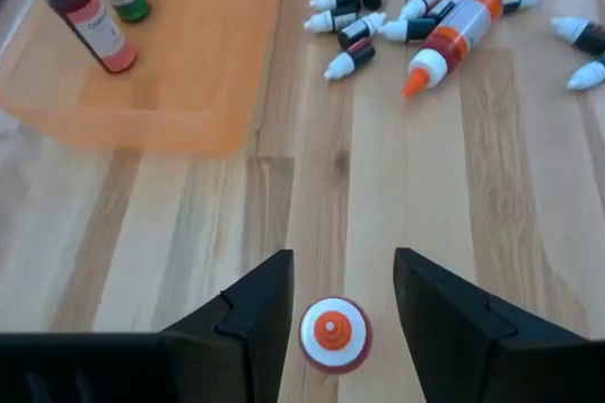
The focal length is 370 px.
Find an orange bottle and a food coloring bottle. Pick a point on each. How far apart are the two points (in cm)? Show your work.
Orange bottle: pixel (464, 25), depth ≈ 28.5 cm
Food coloring bottle: pixel (361, 29), depth ≈ 31.6 cm
Difference in the image plane ≈ 7.8 cm
Depth difference = 31.6 - 28.5 = 3.1 cm
Distance = sqrt(difference in the image plane^2 + depth difference^2) = sqrt(7.8^2 + 3.1^2) = 8.4 cm
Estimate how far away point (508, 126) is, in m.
0.287
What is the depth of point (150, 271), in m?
0.270
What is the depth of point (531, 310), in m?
0.235
